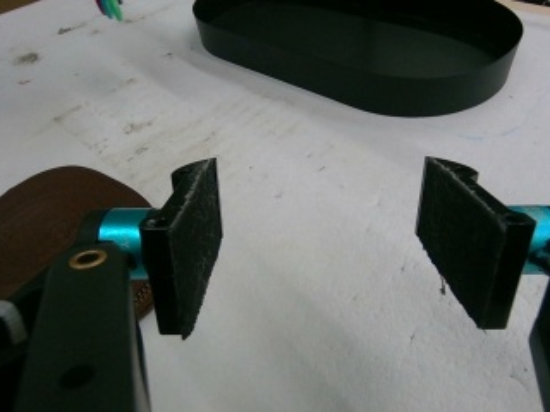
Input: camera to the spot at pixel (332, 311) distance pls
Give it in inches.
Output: 6.4 in
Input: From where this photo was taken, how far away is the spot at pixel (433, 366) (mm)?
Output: 142 mm
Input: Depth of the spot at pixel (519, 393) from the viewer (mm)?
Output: 131 mm
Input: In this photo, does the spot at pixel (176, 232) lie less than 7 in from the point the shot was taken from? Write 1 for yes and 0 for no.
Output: 1
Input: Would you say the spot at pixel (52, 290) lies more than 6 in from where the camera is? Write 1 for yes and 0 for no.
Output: 0
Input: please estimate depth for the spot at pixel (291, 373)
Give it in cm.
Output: 14.8 cm
